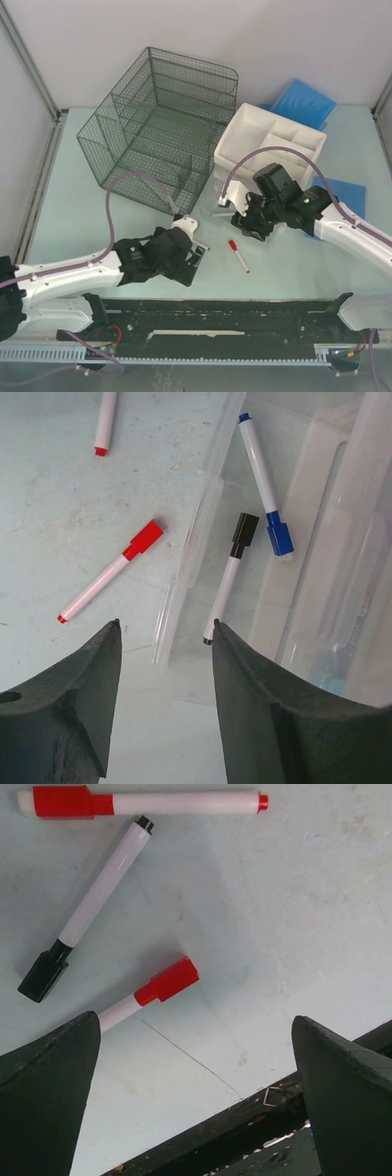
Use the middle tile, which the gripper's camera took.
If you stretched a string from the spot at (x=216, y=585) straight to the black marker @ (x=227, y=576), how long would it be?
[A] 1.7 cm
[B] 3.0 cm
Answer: [A] 1.7 cm
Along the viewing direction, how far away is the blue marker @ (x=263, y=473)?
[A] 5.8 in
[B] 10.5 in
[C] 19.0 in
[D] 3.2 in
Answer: [B] 10.5 in
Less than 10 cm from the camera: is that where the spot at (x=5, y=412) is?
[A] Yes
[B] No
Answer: [B] No
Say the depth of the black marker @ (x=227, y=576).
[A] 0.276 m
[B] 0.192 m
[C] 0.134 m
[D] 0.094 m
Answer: [A] 0.276 m
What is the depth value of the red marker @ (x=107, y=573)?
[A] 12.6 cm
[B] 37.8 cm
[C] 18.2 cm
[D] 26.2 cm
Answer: [D] 26.2 cm
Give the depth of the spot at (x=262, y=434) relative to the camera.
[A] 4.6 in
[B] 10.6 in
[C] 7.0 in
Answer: [B] 10.6 in
